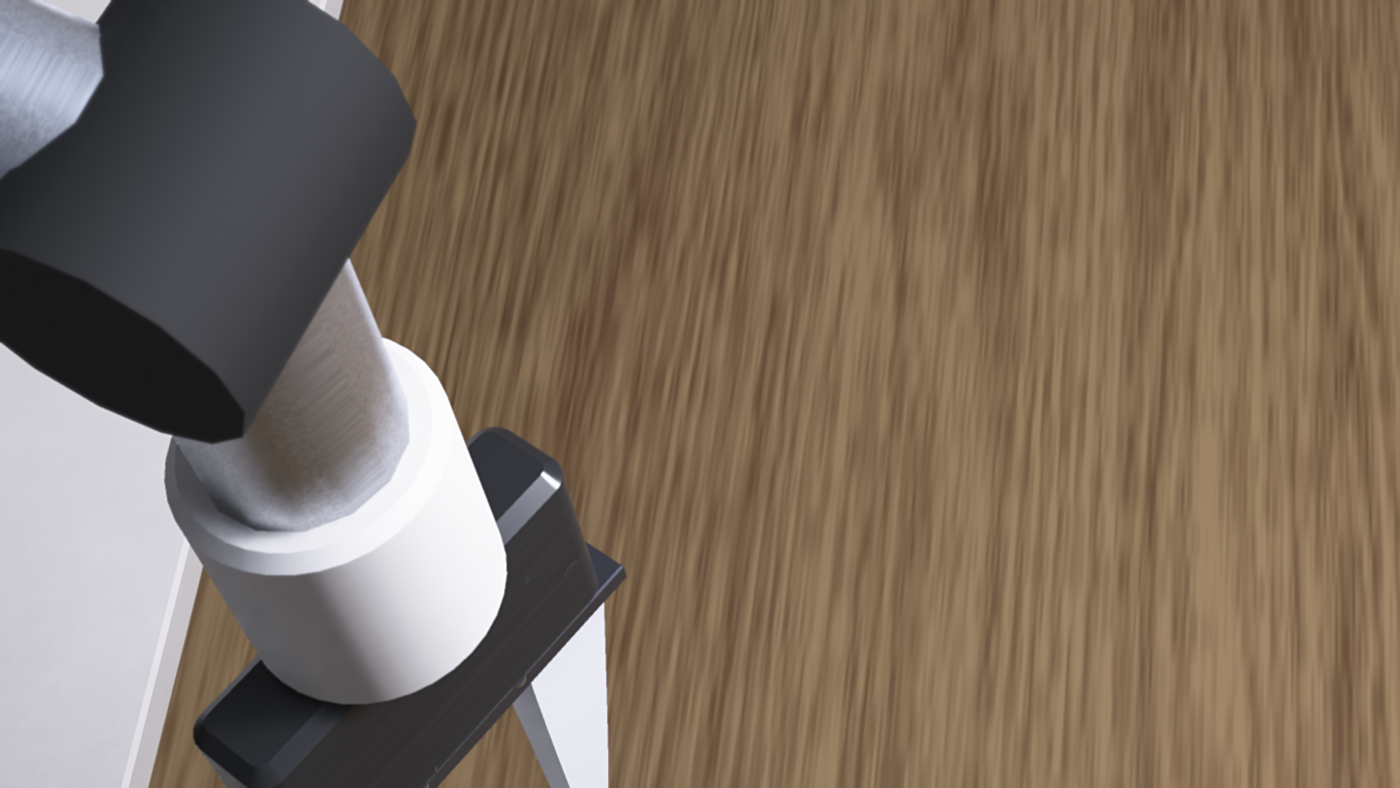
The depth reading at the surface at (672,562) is 1.42 m.
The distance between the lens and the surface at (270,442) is 0.37 m.
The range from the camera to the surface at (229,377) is 0.32 m.
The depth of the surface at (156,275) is 0.31 m.
